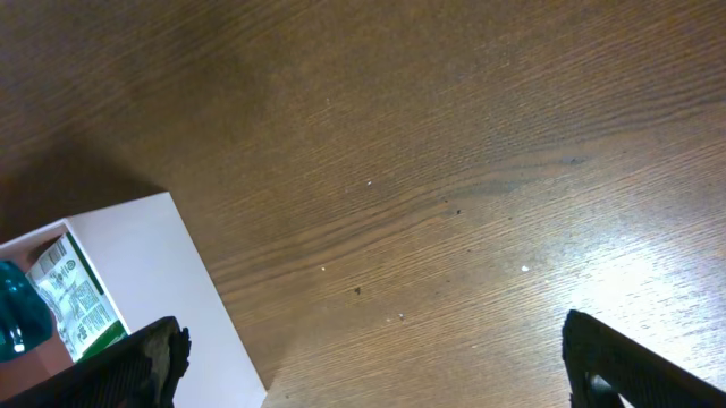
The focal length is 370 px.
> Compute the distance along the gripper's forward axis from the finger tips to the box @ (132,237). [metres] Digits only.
0.129
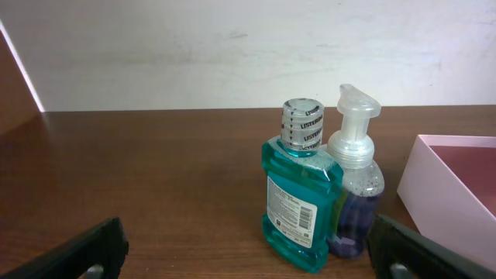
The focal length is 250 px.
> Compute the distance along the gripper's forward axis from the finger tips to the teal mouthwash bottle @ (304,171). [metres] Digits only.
0.096
